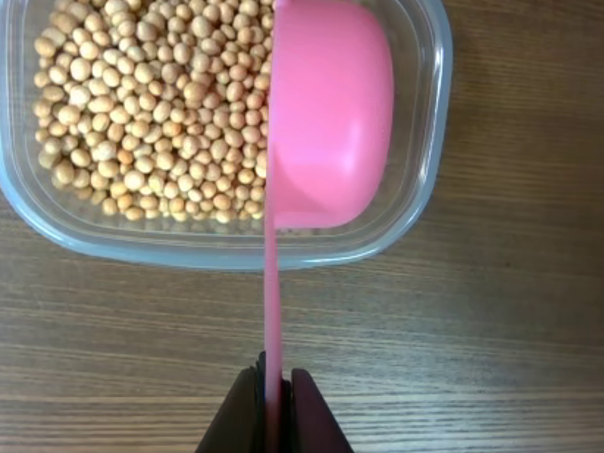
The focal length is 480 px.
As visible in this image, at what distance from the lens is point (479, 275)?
0.939ft

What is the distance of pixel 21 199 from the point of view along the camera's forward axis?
15.4 centimetres

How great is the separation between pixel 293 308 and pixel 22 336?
0.464ft

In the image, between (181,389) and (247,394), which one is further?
(181,389)

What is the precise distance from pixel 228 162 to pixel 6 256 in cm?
13.1

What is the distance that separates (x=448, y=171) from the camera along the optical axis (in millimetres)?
266

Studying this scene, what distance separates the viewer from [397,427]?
0.299 meters

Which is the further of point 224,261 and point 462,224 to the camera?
point 462,224

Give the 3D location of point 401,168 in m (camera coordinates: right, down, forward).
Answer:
(0.040, -0.023, 0.193)

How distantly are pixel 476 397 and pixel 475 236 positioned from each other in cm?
10.6

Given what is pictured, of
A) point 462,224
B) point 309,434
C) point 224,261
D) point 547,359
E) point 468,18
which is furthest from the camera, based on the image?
point 547,359

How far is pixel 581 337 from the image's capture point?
1.027ft

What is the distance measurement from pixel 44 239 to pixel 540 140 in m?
0.270

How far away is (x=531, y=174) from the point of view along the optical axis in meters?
0.278

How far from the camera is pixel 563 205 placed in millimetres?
287

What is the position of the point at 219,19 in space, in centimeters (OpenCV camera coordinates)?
(-3.1, -7.8, 17.6)

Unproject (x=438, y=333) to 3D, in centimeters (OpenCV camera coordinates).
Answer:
(8.1, 6.3, 28.9)

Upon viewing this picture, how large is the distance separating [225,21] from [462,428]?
27.8 cm

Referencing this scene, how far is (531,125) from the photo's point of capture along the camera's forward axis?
271 millimetres

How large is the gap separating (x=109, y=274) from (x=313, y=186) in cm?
15.1

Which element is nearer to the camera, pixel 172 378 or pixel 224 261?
pixel 224 261

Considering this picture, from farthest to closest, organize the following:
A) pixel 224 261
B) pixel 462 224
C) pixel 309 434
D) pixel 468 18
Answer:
pixel 462 224 → pixel 468 18 → pixel 224 261 → pixel 309 434

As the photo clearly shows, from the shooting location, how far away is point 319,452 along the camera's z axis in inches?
2.46
